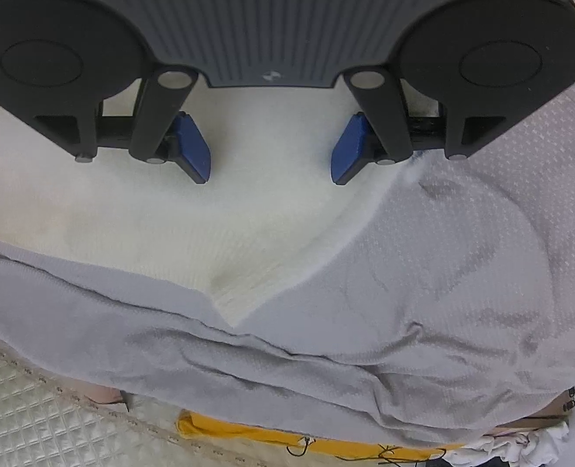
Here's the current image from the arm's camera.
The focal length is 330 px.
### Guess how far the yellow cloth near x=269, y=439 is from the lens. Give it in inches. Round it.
about 26 in

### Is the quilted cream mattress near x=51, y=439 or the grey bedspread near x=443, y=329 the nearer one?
the grey bedspread

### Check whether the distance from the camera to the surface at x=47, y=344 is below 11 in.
no

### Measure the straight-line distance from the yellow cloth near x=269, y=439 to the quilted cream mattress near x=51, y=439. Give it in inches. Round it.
about 24 in

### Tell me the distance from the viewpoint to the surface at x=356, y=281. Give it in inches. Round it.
about 10 in

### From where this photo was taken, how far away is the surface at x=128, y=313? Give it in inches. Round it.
about 18 in

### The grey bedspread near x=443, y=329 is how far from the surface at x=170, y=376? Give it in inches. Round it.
about 17 in

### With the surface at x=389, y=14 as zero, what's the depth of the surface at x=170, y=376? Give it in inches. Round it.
about 17 in

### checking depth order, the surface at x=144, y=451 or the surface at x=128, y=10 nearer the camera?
the surface at x=128, y=10

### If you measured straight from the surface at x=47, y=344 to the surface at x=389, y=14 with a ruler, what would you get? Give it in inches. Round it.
about 26 in

